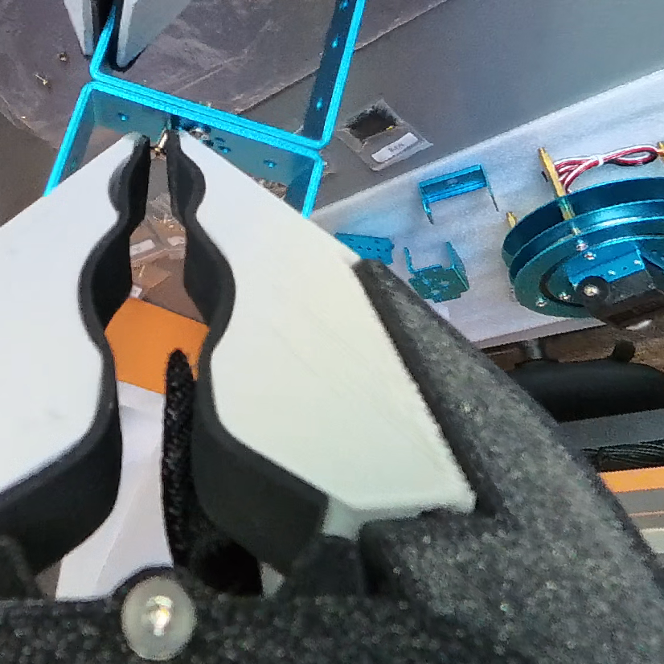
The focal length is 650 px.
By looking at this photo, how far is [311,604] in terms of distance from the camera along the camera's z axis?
2.31 inches

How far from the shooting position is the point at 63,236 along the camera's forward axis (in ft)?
0.30

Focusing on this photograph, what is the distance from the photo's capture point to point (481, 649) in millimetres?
60

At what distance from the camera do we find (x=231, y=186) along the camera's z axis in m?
0.11

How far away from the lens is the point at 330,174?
46.2 centimetres

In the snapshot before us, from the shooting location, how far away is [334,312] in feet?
0.30

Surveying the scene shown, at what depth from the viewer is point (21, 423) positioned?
6.8cm
